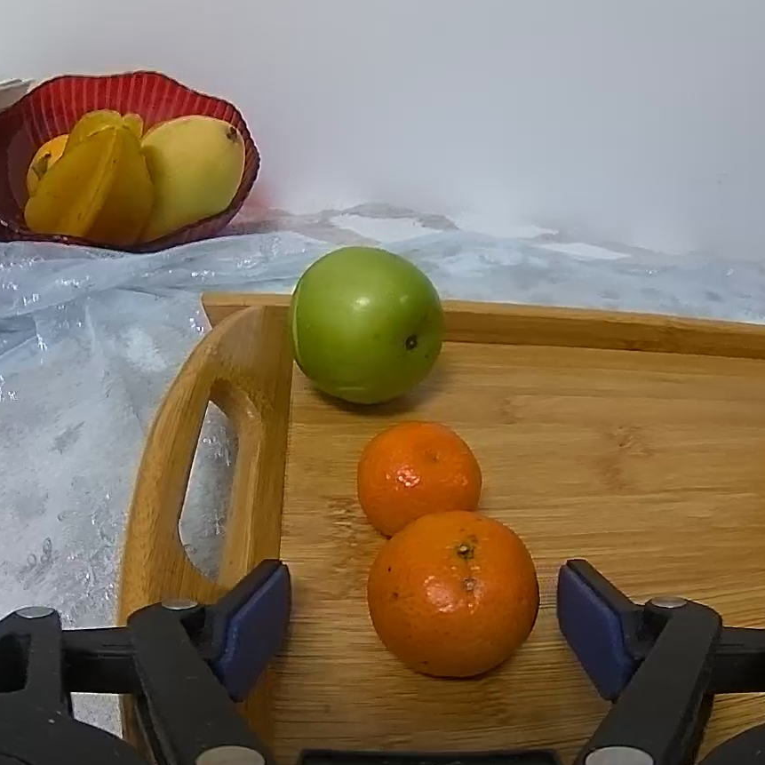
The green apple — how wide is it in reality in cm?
5.7
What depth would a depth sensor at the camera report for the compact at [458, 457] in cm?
Not in this picture.
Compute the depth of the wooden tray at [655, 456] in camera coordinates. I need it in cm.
24.9
